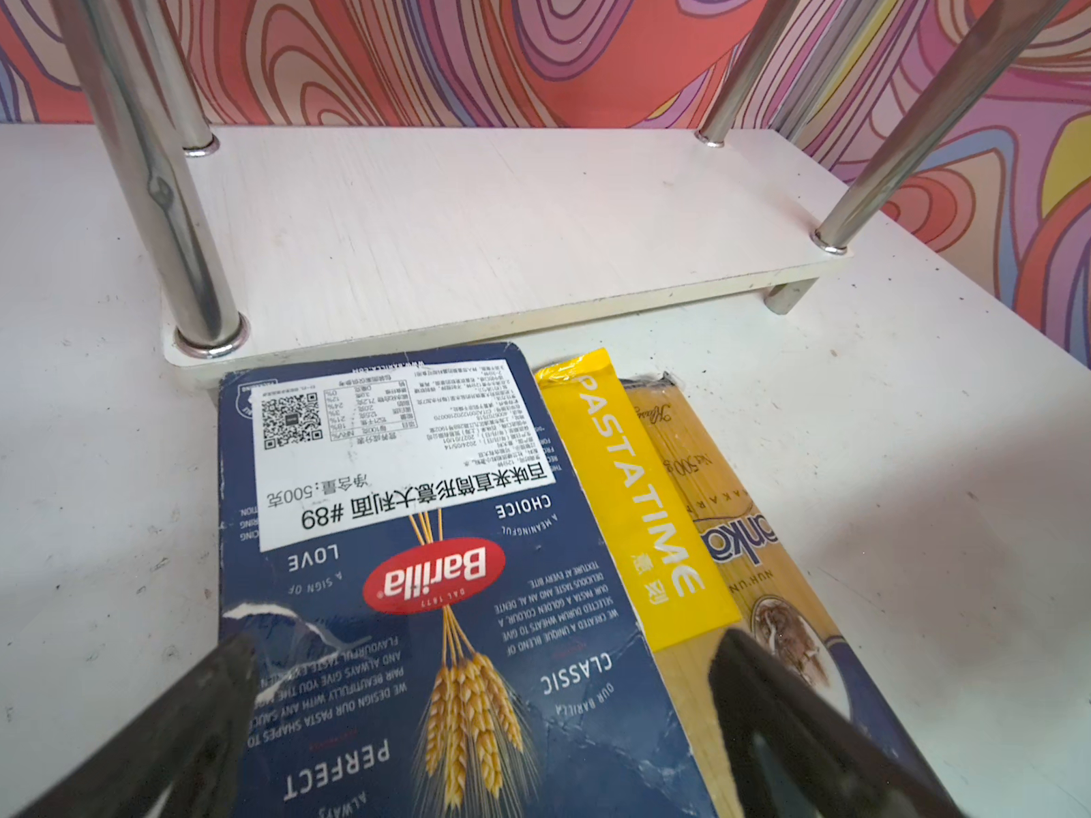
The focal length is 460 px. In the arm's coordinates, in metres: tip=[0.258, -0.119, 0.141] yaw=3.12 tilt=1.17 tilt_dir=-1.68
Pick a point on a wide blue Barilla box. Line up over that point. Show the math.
Wide blue Barilla box: at (461, 602)
Where the gripper would land: (441, 707)
Gap right in the image ~ 0.004 m
Gap up in the image ~ 0.029 m
Image right, in the arm's axes = (cos(yaw), sin(yaw)) = (cos(3.12), sin(3.12)) = (-1.000, 0.022)
Image up, in the arm's axes = (-sin(yaw), cos(yaw)) = (-0.022, -1.000)
Move = gap right * image right + gap up * image up = 0.004 * (-1.000, 0.022) + 0.029 * (-0.022, -1.000) = (-0.005, -0.029) m
New position = tip + move = (0.258, -0.119) + (-0.005, -0.029) = (0.253, -0.148) m
Distance to move = sqrt((-0.005)**2 + (-0.029)**2) = 0.029 m
Lined up before the move (within 0.02 m)? 0.029 >= 0.02, so no
